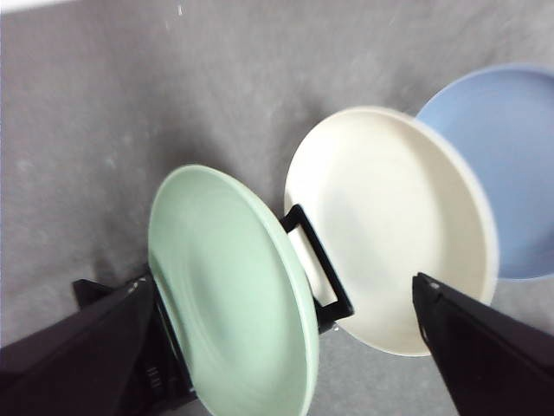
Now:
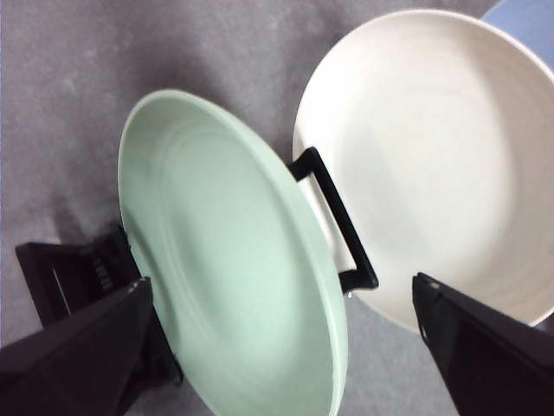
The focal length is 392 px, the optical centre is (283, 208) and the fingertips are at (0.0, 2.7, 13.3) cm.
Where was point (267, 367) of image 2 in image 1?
[263, 378]
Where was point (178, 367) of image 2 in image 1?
[192, 389]
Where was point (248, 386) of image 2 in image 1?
[248, 398]
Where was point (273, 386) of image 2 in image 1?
[269, 395]
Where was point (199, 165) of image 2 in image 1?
[213, 218]
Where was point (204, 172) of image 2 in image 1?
[216, 223]
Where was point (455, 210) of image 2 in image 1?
[408, 250]
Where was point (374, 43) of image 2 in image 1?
[341, 129]
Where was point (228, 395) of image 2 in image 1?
[233, 409]
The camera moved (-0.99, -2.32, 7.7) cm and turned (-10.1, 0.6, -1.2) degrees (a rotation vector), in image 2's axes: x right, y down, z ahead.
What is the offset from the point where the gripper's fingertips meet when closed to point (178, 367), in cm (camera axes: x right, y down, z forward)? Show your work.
Same point in image 1: (192, 389)
Lens distortion: small
With the camera's turn undone = (192, 389) rotated by (10.1, -0.6, 1.2) degrees = (191, 309)
Shift in y = 309 - 367 = -58 px
Pixels from centre = 309 - 208 = 101 px
Depth = (focal length · move down - pixels from centre · move ahead) / shift = (392 · (-2.32) - 101 · 7.7) / (-58) = (-909.44 - 777.7) / (-58) = -1687.14 / (-58) = 29.1 cm
Right of the camera = (x - centre x) · depth / focal length = (178 - 283) · 29.1 / 392 = -7.8 cm
Down from the camera = (y - centre y) · depth / focal length = (367 - 208) · 29.1 / 392 = 11.8 cm
Offset = (right, down, depth) - fingertips = (-7.8, 11.8, 29.1) - (0.0, 2.7, 13.3) = (-7.8, 9.1, 15.8) cm
If I closed now, would that point be between the fingertips? no
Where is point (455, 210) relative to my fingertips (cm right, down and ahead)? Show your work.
Same point in image 1: (408, 250)
Lens distortion: small
With the camera's turn undone = (408, 250) rotated by (10.1, -0.6, 1.2) degrees = (403, 183)
Shift in x = 403 - 455 = -52 px
Pixels from centre = 403 - 283 = 120 px
Depth = (focal length · move right - pixels from centre · move ahead) / shift = (392 · (-0.99) - 120 · 7.7) / (-52) = (-388.08 - 924) / (-52) = -1312.08 / (-52) = 25.2 cm
Right of the camera = (x - centre x) · depth / focal length = (455 - 283) · 25.2 / 392 = 11.1 cm
Down from the camera = (y - centre y) · depth / focal length = (210 - 208) · 25.2 / 392 = 0.1 cm
Offset = (right, down, depth) - fingertips = (11.1, 0.1, 25.2) - (0.0, 2.7, 13.3) = (11.1, -2.6, 11.9) cm
If I closed now, would that point be between the fingertips? no
